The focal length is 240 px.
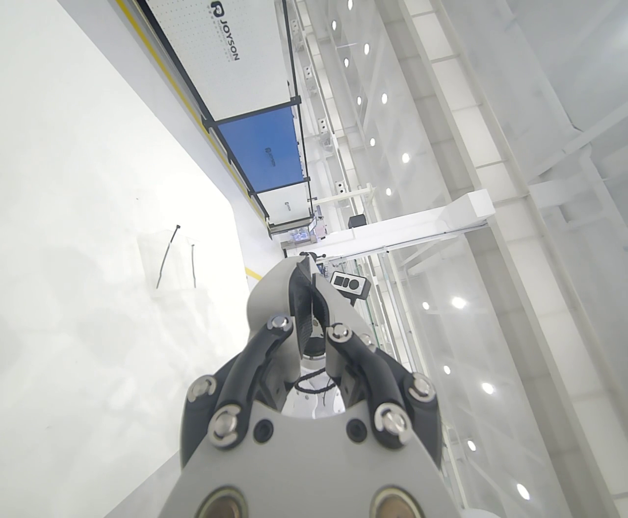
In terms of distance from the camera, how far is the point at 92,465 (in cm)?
18.6

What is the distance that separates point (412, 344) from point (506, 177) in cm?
376.2

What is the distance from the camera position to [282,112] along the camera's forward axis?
218.6cm

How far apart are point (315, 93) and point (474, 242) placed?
5.03m

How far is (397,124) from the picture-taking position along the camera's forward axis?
4588 millimetres

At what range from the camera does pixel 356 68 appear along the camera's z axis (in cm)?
500.3

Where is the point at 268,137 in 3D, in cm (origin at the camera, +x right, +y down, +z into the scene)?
(-47.2, -150.1, 242.2)

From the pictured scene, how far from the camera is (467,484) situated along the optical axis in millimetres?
3906

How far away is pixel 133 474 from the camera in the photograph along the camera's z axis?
220mm

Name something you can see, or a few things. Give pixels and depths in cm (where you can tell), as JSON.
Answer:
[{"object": "thin black strip", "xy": [194, 267], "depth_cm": 44.5}, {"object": "clear plastic tray", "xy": [164, 267]}]

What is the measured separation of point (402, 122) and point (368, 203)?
1.84 m

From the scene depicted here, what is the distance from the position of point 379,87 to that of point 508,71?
8.699 feet

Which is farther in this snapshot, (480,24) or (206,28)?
(480,24)

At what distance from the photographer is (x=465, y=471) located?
13.098 ft

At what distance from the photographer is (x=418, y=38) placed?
11.085 feet

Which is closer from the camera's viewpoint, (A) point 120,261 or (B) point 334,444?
(B) point 334,444

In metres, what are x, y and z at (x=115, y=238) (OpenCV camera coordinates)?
(-0.249, -0.045, 0.279)

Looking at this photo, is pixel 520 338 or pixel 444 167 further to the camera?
pixel 444 167
